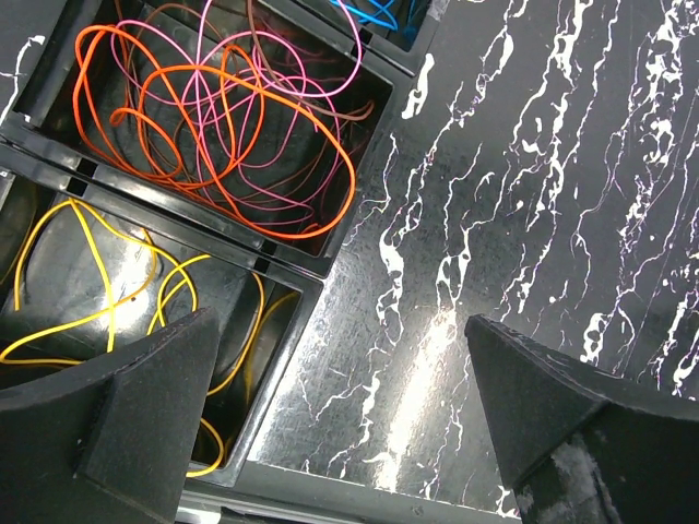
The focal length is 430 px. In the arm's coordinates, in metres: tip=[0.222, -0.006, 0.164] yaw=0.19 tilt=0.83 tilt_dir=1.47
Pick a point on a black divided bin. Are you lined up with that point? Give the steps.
Black divided bin: pixel (329, 257)
Where the gripper would land if lowered straight down: (302, 291)
Offset right in the picture ~ 0.015 m
Offset up in the picture ~ 0.019 m
Picture right, in the arm's axes = (cos(yaw), sin(yaw)) = (cos(0.19), sin(0.19)) = (0.982, 0.189)
Picture up, in the arm's axes = (-sin(yaw), cos(yaw)) = (-0.189, 0.982)
Move = offset right * picture right + offset up * picture up = 0.015 * (0.982, 0.189) + 0.019 * (-0.189, 0.982) = (0.011, 0.021) m
New position = tip + move = (0.222, -0.006) + (0.011, 0.021) = (0.233, 0.015) m
Length of the move = sqrt(0.011**2 + 0.021**2) = 0.024 m
Lined up (within 0.02 m)? 0.024 >= 0.02, so no
